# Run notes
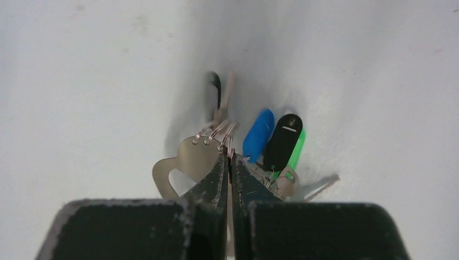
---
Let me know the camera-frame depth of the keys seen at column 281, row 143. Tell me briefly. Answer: About 7.3 inches from the camera.
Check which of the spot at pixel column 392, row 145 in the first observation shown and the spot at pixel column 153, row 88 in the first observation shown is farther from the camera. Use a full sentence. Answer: That's the spot at pixel column 153, row 88 in the first observation shown.
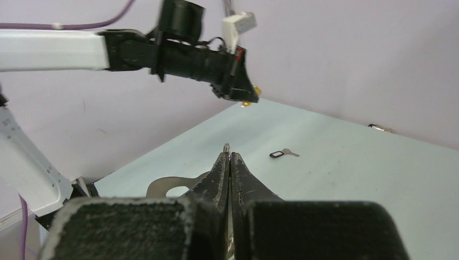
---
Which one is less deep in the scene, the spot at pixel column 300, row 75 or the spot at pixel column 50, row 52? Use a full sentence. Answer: The closer one is the spot at pixel column 50, row 52.
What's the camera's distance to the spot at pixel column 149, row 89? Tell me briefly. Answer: 32.3 inches or so.
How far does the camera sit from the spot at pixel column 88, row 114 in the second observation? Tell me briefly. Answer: About 28.3 inches.
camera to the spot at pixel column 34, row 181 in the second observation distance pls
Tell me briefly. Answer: Estimated at 15.6 inches.
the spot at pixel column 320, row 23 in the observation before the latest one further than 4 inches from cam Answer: Yes.
